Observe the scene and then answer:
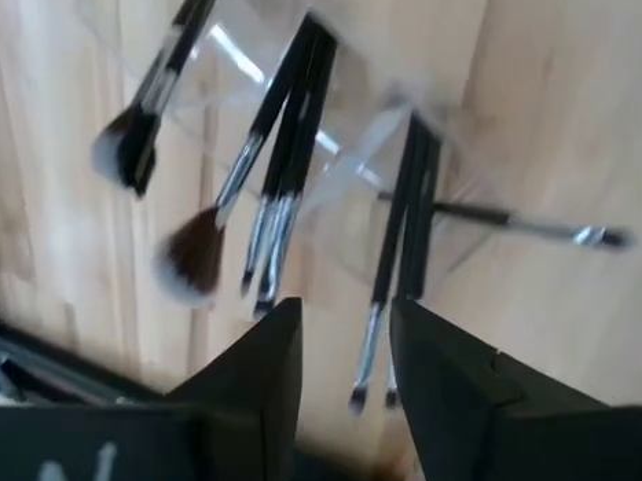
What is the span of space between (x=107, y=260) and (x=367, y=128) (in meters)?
0.23

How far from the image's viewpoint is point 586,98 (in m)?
0.19

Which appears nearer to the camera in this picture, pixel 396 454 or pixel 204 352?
pixel 396 454

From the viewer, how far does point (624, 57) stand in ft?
0.60

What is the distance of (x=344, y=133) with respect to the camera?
23.7cm

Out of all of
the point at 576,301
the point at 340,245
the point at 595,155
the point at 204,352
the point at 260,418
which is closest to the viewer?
the point at 260,418

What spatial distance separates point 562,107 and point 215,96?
0.18m

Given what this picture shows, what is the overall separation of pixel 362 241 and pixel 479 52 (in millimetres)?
111

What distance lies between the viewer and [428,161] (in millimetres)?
222

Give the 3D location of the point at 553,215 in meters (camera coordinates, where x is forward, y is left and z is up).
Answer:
(0.215, -0.111, 0.012)

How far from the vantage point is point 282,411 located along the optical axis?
0.243 feet

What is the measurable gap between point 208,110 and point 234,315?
0.14m

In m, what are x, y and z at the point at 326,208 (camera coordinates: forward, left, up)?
(0.257, -0.003, 0.018)

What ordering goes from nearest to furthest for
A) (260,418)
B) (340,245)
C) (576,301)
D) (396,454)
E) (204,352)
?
(260,418), (576,301), (340,245), (396,454), (204,352)

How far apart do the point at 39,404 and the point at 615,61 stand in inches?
20.36

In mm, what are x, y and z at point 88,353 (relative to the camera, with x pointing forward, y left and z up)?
(394, 211, -103)

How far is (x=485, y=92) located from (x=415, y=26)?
4.5cm

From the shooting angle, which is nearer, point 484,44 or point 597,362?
point 484,44

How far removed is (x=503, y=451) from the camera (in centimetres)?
5.8

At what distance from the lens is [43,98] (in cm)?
30.7

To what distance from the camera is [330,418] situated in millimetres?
313

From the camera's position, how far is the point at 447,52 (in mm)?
207
